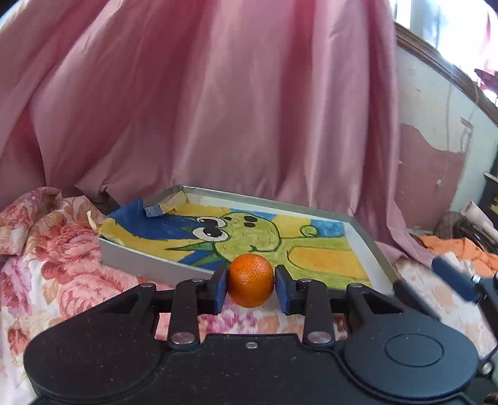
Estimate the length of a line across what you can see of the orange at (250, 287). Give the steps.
Real span ≈ 3.5 cm
Endpoints: (250, 253), (250, 308)
Span in the image = 308 - 253 = 55 px
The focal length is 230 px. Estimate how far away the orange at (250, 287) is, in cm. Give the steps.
Distance = focal length * real span / span in the image = 230 * 3.5 / 55 = 14.6 cm
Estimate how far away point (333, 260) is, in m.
0.322
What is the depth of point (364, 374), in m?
0.041
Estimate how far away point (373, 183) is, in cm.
44.8
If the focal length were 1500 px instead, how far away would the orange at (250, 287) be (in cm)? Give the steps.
Distance = focal length * real span / span in the image = 1500 * 3.5 / 55 = 95.5 cm
